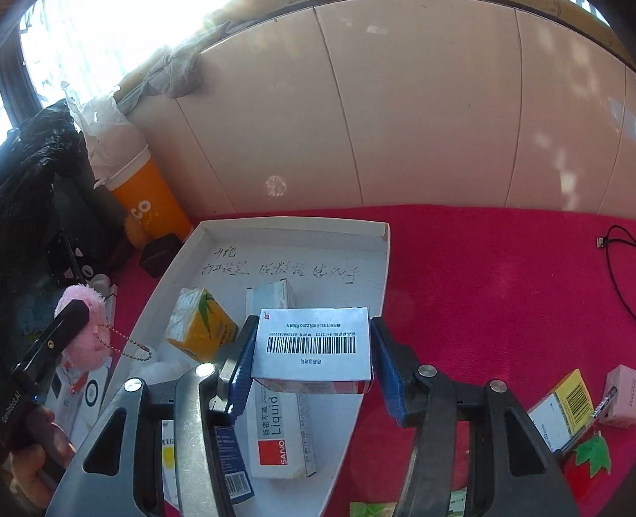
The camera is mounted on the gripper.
> Say the depth of the red cloth near <481, 261>. Answer in centimetres. Roughly is fine. Return JSON.
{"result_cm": 22}
> Which has the larger depth value, the white tray near <293, 228> or the long Liquid box near <277, 425>? Return JSON.
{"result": "white tray"}
> Which of the point at <458, 401> and the yellow juice carton near <201, 330> is the camera farther from? Return JSON.
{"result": "yellow juice carton near <201, 330>"}
> closest to cam between the point at <153, 252> and the point at <104, 324>? Return JSON.
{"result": "point at <104, 324>"}
> distance camera the point at <339, 110>
Answer in centimetres. Roughly is fine. Return JSON.
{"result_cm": 23}
> The point at <336, 465> is how far from the camera (centimetres)? Roughly is fine. Return JSON.
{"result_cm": 14}
> how far between the white tray near <293, 228> and the yellow juice carton near <201, 330>
Answer in centimetres. Roughly is fine. Return JSON.
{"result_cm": 15}
> Tell me how far into the scene the point at <170, 364> sits, measured from the camera. Answer in centimetres. Roughly is fine. Return JSON.
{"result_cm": 19}
